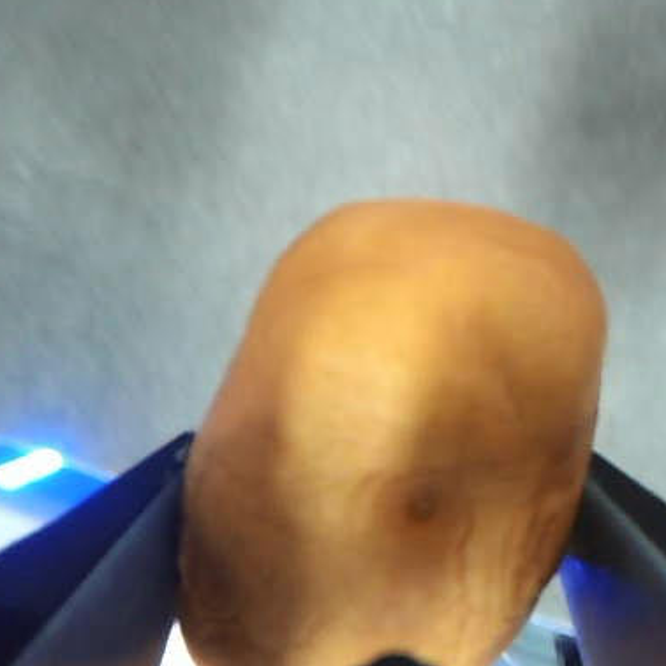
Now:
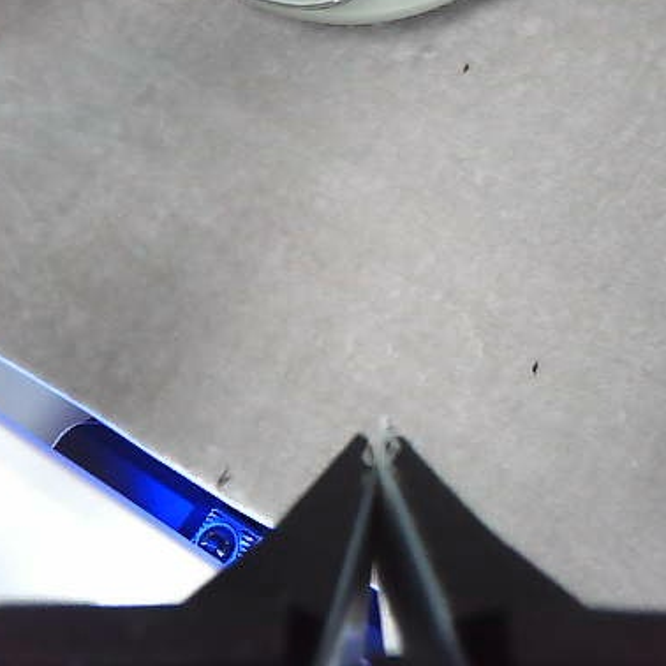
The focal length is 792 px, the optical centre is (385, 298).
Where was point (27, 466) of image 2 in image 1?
out of view
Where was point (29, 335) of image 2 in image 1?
out of view
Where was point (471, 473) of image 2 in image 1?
hidden
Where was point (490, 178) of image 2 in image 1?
[466, 12]
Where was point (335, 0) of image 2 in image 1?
out of view
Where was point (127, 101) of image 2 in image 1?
out of view
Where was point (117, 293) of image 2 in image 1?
[7, 294]
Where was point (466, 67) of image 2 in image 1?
out of view
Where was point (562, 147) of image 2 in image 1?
out of view
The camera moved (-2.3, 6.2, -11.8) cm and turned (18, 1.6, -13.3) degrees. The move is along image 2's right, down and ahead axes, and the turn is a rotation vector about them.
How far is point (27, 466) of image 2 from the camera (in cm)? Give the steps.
In image 1: out of view, so can't triangulate
Depth by eye ≈ 40.2 cm
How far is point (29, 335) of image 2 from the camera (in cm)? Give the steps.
In image 1: out of view, so can't triangulate
Depth by eye ≈ 41.4 cm
